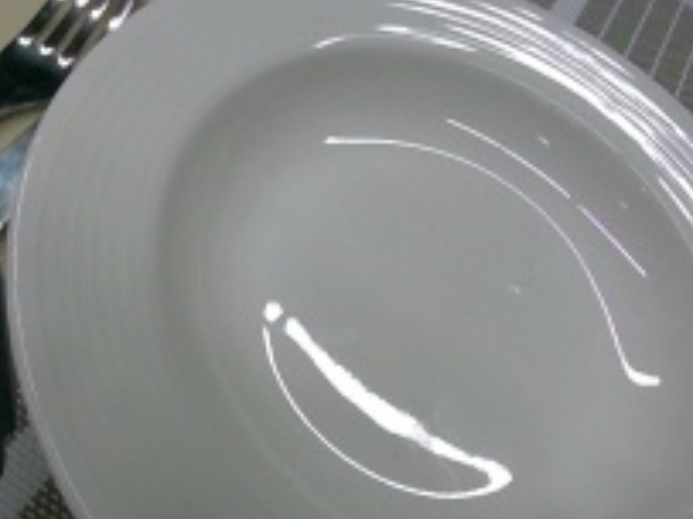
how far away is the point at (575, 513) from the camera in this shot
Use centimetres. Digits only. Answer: 17.8
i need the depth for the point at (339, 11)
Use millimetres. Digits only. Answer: 212
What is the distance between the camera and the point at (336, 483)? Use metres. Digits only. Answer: 0.167
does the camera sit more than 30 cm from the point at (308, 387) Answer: No.
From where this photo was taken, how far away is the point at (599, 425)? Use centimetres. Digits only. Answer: 19.6
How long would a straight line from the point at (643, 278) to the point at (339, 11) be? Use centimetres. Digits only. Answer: 11.7
